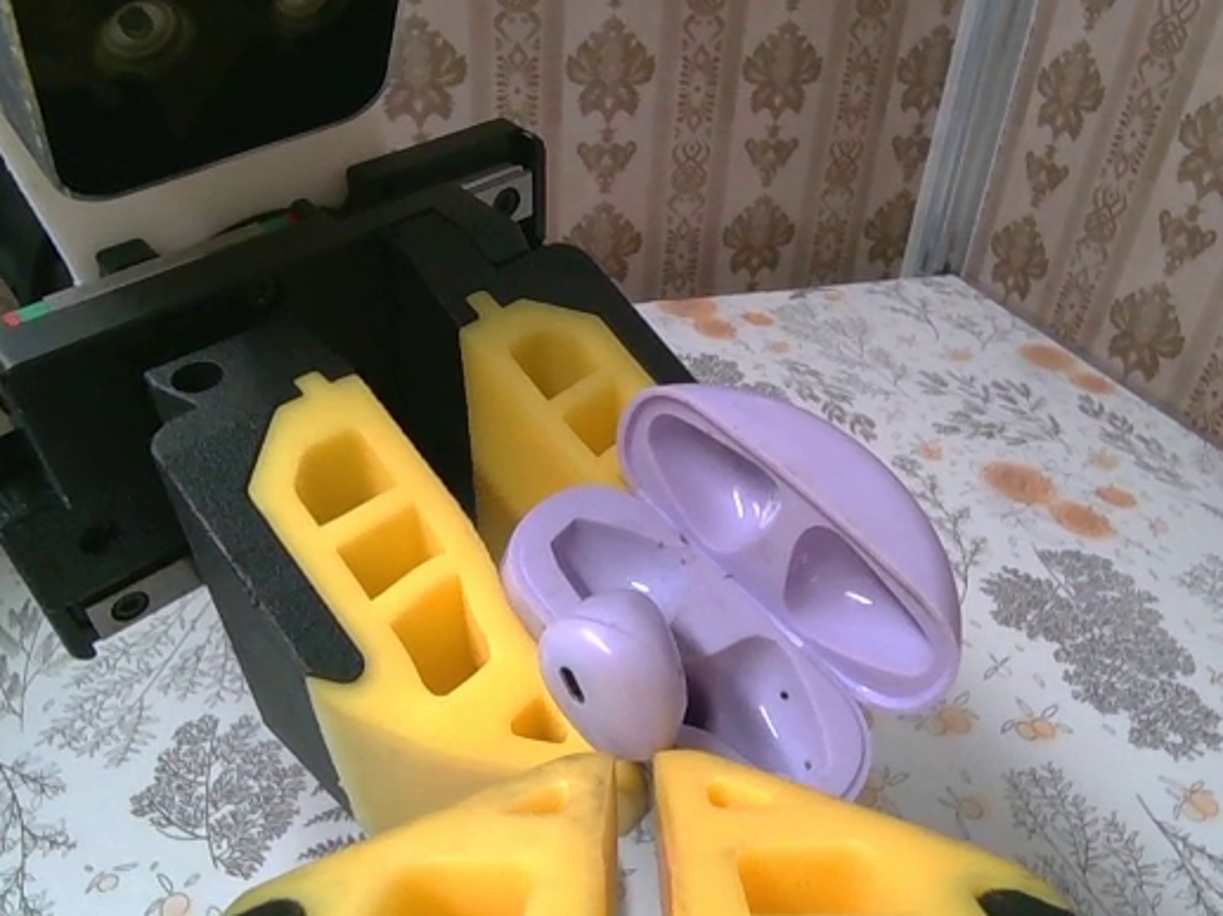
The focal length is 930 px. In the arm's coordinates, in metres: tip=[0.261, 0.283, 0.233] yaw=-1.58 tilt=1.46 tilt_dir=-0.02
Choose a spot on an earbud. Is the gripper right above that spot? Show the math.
Earbud: at (611, 666)
Spot straight below the gripper: (638, 794)
Offset right in the picture ~ -0.004 m
Offset up in the picture ~ 0.002 m
Picture right, in the arm's axes = (cos(yaw), sin(yaw)) = (cos(-1.58), sin(-1.58)) = (-0.009, -1.000)
Picture up, in the arm's axes = (-sin(yaw), cos(yaw)) = (1.000, -0.009)
Move = offset right * picture right + offset up * picture up = -0.004 * (-0.009, -1.000) + 0.002 * (1.000, -0.009) = (0.002, 0.004) m
Goal = tip + move = (0.261, 0.283) + (0.002, 0.004) = (0.263, 0.287) m
Distance to move = sqrt(0.002**2 + 0.004**2) = 0.004 m
Lined up (within 0.02 m)? 0.004 < 0.02, so yes
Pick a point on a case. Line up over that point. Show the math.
Case: at (796, 571)
Spot straight below the gripper: (638, 794)
Offset right in the picture ~ 0.016 m
Offset up in the picture ~ 0.017 m
Picture right, in the arm's axes = (cos(yaw), sin(yaw)) = (cos(-1.58), sin(-1.58)) = (-0.009, -1.000)
Picture up, in the arm's axes = (-sin(yaw), cos(yaw)) = (1.000, -0.009)
Move = offset right * picture right + offset up * picture up = 0.016 * (-0.009, -1.000) + 0.017 * (1.000, -0.009) = (0.017, -0.016) m
Goal = tip + move = (0.261, 0.283) + (0.017, -0.016) = (0.278, 0.267) m
Distance to move = sqrt(0.017**2 + (-0.016)**2) = 0.023 m
Lined up to begin with (within 0.02 m)? 0.023 >= 0.02, so no
